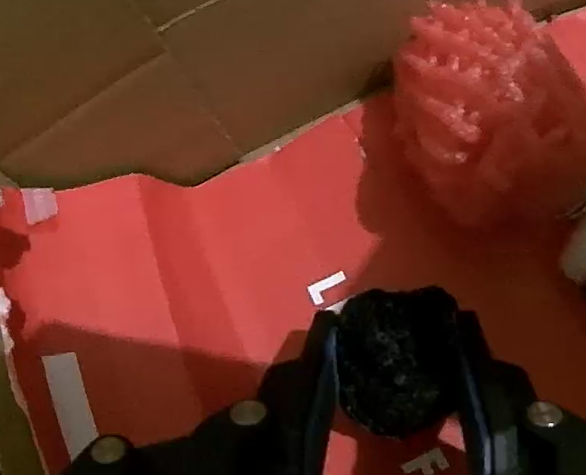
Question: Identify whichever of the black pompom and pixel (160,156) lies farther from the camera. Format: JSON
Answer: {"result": "pixel (160,156)"}

